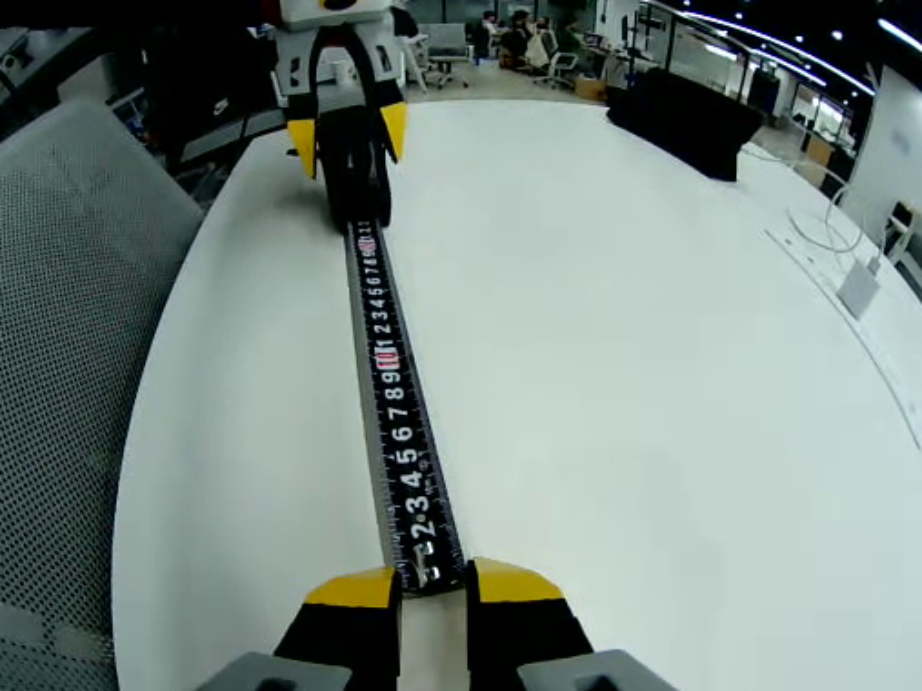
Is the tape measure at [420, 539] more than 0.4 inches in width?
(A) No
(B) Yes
B

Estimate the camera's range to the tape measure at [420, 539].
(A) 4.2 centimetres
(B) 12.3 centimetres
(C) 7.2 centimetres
B

